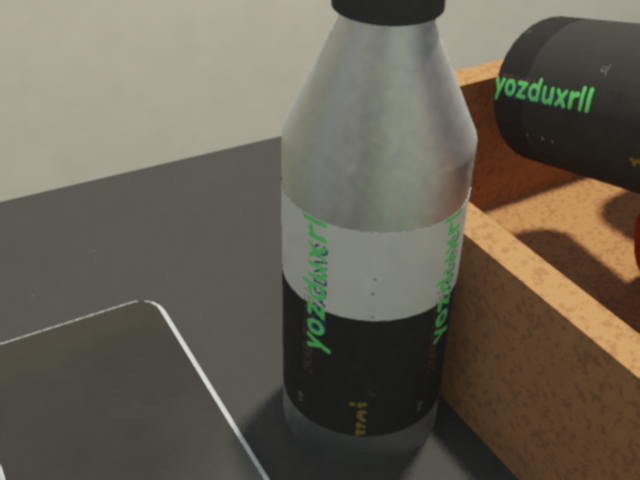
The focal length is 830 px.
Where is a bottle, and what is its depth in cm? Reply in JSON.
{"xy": [372, 231], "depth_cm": 22.8}
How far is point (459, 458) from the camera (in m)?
0.29
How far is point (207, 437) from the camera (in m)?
0.28
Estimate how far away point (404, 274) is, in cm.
23.8
